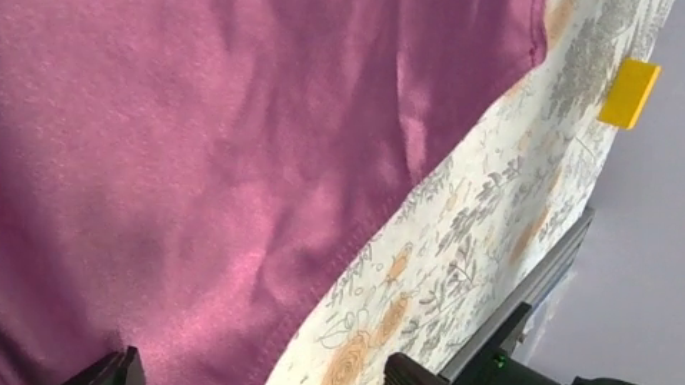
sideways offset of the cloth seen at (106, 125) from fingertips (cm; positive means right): -2.9
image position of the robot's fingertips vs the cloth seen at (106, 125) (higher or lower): lower
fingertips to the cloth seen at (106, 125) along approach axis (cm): 1.6
